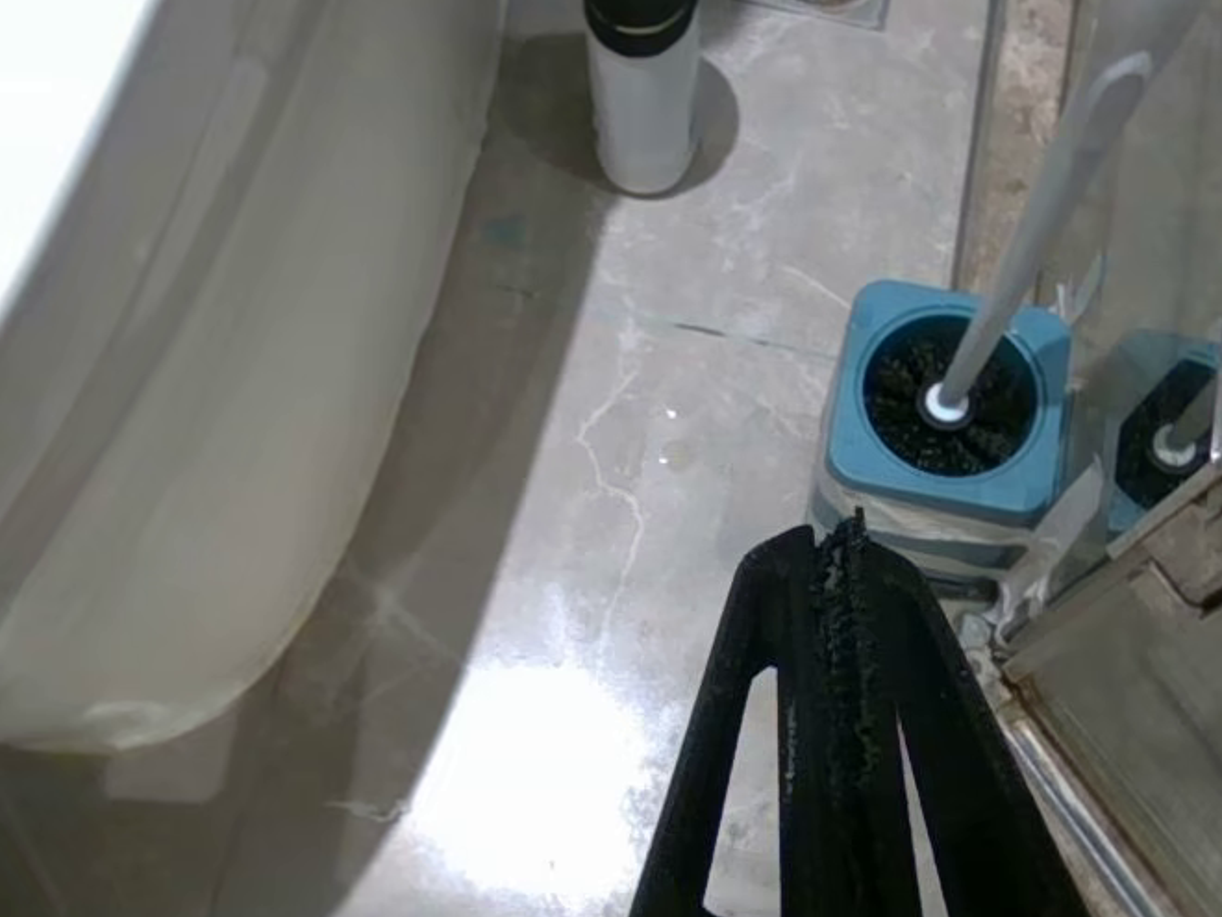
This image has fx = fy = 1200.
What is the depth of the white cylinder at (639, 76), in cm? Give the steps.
Actual size: about 5.7 cm
Edge pixels: (591, 76), (697, 76)
Apparent size = 697 - 591 = 106 px
Depth = focal length * actual size / apparent size = 1200 * 5.7 / 106 = 64.5 cm
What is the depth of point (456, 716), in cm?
66.2
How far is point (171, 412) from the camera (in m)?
0.411
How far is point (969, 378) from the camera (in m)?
0.506
